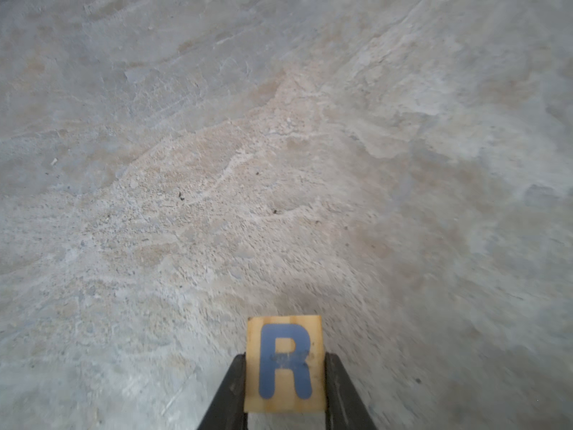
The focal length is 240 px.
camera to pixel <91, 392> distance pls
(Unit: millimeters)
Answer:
114
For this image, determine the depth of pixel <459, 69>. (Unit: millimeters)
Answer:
184
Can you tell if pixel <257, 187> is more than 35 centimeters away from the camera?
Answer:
Nope.
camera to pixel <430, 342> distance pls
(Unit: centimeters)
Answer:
12.0
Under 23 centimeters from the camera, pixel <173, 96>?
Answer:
Yep.
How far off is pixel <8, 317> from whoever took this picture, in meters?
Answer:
0.127
